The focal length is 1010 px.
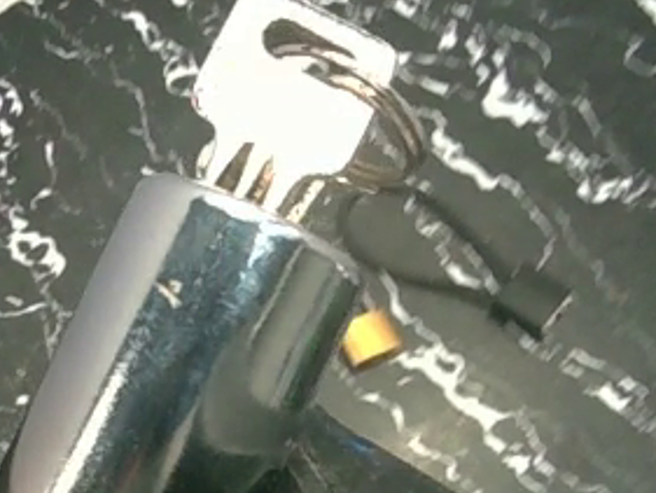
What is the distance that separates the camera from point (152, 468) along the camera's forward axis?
9.3cm

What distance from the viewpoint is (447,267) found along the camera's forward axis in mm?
635

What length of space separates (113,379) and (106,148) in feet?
1.914

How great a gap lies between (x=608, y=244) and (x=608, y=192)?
0.035 m

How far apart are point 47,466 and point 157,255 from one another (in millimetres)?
22

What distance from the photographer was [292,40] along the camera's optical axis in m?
0.098

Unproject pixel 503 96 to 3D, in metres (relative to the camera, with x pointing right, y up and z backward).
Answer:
(0.108, 0.097, -0.690)

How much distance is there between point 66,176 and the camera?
64.7cm

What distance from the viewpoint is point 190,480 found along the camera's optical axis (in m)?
0.096

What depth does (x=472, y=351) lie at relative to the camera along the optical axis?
0.611 metres

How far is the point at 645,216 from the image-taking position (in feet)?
2.158

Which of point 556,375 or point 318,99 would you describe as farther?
point 556,375

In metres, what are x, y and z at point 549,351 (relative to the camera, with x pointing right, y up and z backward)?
(0.121, -0.060, -0.614)

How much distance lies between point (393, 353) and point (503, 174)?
0.460 feet

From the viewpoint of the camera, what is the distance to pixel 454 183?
66.1 cm

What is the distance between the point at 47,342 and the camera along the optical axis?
1.953 ft

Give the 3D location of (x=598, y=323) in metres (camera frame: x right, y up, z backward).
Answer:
(0.150, -0.044, -0.624)

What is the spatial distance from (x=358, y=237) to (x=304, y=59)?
0.543 m
